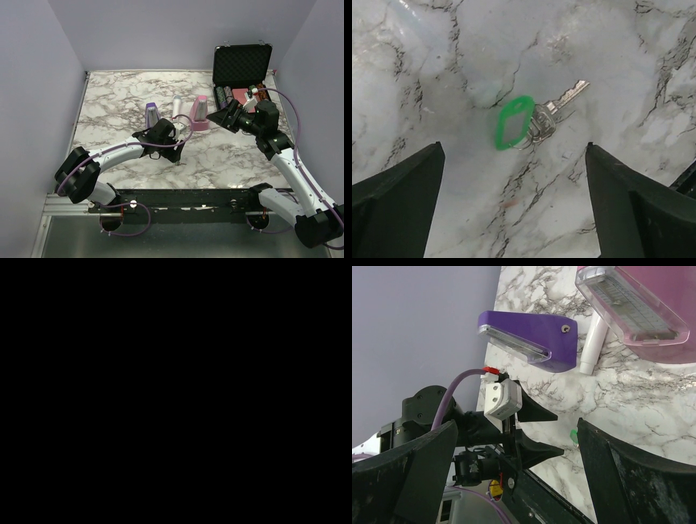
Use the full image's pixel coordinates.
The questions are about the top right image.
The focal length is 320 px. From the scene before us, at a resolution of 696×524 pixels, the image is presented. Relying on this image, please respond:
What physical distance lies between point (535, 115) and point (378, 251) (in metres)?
0.13

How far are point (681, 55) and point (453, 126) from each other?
0.532 ft

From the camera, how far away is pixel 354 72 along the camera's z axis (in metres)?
0.17

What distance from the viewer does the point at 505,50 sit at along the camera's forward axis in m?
0.18

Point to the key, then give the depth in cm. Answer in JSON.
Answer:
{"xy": [540, 118], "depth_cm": 20.3}

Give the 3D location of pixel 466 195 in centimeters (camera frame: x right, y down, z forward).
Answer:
(-3.7, 4.3, 20.7)

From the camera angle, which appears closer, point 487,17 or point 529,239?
point 487,17

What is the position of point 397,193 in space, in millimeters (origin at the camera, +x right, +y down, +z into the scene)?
(-39, 20, 99)

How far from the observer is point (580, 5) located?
0.19m

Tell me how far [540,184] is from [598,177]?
3.70 inches

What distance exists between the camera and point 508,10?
178 mm

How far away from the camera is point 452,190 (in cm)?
20.4

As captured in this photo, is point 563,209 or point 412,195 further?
point 563,209

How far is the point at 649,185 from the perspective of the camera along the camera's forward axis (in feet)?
0.31

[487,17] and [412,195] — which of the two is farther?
[487,17]

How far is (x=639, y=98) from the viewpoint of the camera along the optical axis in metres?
0.22

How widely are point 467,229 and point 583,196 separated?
8.5 cm

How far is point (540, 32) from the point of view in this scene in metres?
0.19
